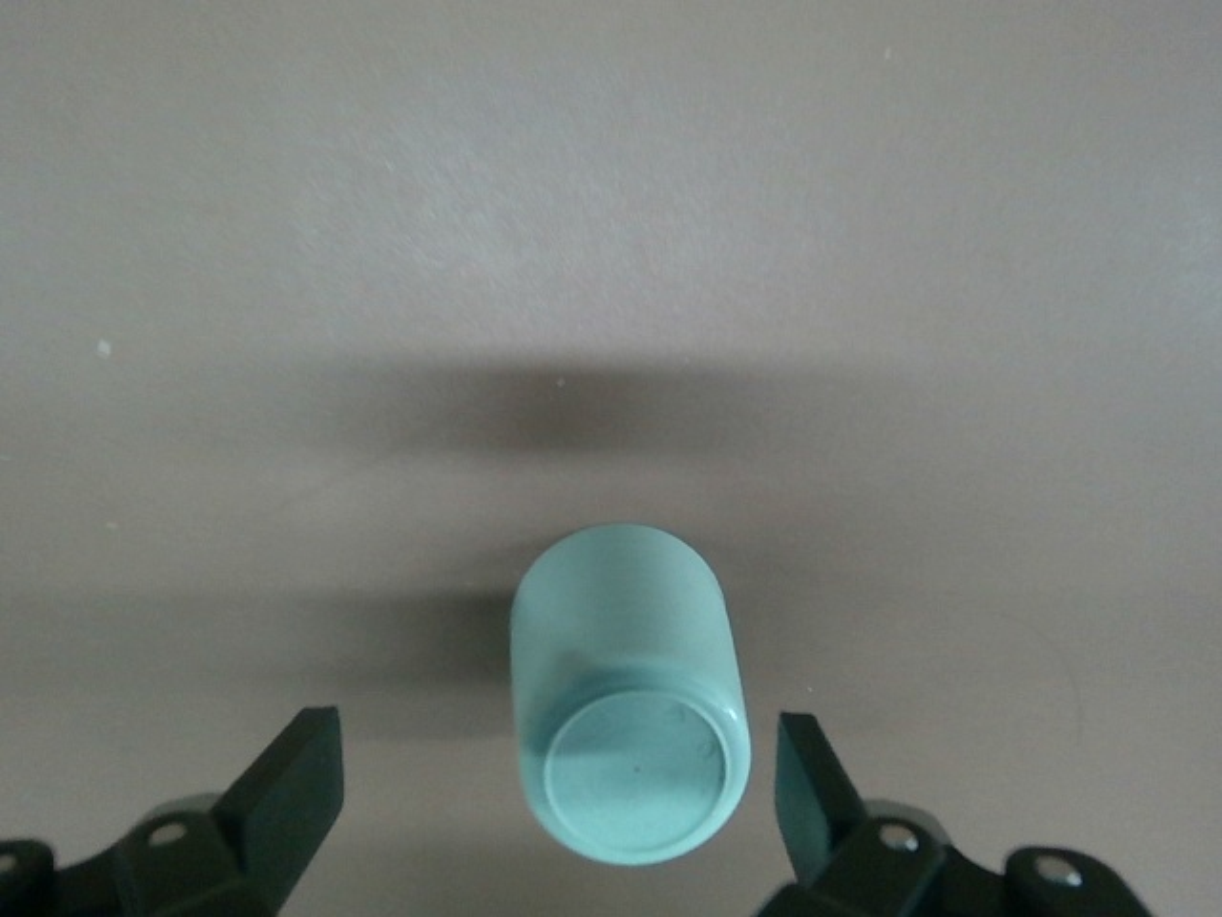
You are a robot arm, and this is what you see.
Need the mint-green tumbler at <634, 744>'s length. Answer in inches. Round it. Around 4 in long.
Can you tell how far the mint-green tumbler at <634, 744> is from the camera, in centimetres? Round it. That's 17 cm.
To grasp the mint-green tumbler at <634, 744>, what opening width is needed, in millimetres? Something like 57 mm.
